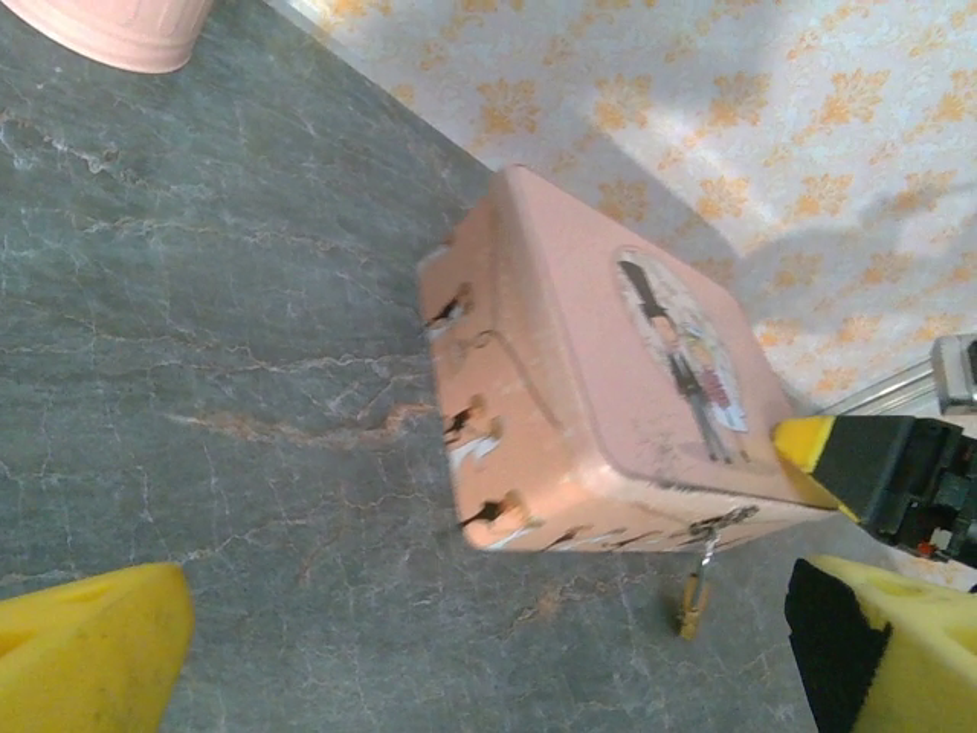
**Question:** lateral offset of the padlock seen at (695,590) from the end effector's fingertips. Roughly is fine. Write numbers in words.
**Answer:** right one hundred twenty-five millimetres

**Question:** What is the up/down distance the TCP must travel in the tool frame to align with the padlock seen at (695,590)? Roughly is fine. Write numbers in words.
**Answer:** down two hundred five millimetres

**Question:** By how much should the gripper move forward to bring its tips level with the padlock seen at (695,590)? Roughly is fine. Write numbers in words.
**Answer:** one hundred ninety-eight millimetres

